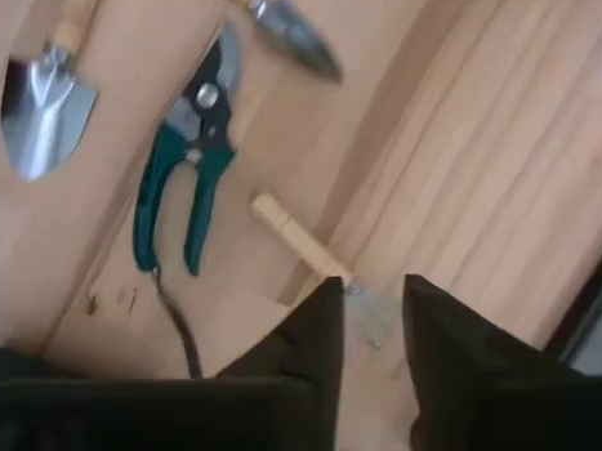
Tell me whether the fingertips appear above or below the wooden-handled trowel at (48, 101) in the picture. In the picture, the fingertips are below the wooden-handled trowel at (48, 101).
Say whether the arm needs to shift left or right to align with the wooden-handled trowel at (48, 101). My answer: left.
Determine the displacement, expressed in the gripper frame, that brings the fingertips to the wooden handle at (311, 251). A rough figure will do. Measured from the fingertips in the tool frame, the wooden handle at (311, 251) lies 1 in to the left, 3 in down and 7 in forward.
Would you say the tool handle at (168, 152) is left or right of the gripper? Left, as far as I can tell.
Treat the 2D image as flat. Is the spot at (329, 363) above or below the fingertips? In the 2D image, the spot at (329, 363) is below the fingertips.
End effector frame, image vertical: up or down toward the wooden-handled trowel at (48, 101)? The answer is up.
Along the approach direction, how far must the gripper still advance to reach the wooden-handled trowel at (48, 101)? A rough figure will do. About 6 in.
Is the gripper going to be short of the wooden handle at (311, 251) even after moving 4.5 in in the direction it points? Yes
